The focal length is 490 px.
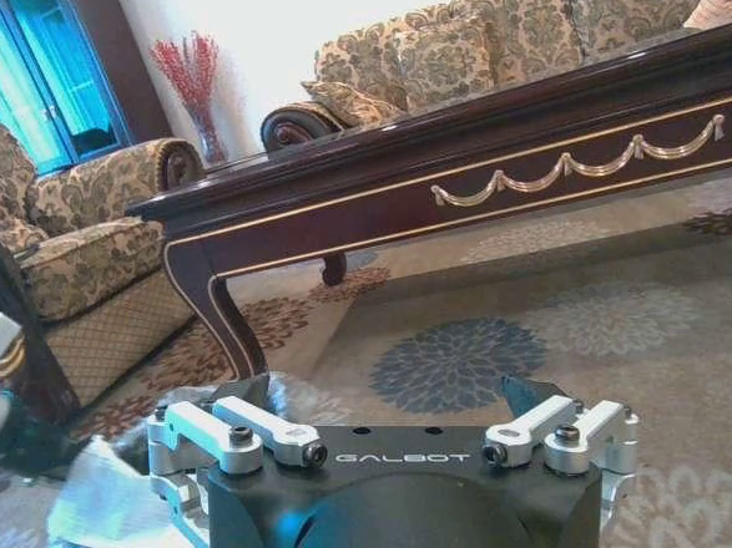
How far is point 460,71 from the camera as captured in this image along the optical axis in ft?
7.414

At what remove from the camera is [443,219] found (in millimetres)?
898

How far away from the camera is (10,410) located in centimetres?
41.1

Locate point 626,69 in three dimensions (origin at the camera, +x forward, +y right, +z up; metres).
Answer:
(0.720, 0.387, 0.305)

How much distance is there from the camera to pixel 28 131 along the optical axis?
2.868 metres

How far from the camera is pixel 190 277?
107.2cm

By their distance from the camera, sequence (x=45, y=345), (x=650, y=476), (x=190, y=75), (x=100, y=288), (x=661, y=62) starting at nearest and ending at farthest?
(x=650, y=476) → (x=661, y=62) → (x=45, y=345) → (x=100, y=288) → (x=190, y=75)

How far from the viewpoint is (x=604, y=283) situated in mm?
1187

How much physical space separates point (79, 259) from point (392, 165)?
91.9 centimetres

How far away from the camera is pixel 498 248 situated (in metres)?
1.642

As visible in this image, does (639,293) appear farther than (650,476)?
Yes

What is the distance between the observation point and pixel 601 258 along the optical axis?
132.2 centimetres

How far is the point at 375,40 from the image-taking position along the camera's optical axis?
246.5 centimetres

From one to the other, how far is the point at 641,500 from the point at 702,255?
2.608 feet

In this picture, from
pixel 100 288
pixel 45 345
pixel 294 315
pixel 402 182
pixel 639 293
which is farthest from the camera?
pixel 294 315

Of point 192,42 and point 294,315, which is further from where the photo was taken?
point 192,42

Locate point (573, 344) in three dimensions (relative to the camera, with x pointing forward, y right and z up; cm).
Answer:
(98.1, 41.6, -14.2)

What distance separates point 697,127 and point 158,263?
146.8 centimetres

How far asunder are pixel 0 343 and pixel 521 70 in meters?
2.376

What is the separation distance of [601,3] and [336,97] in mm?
1256

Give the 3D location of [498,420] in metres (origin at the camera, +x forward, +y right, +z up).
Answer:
(0.833, 0.225, -0.250)

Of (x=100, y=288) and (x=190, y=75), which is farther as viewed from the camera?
(x=190, y=75)

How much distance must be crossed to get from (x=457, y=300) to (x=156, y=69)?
2726 millimetres
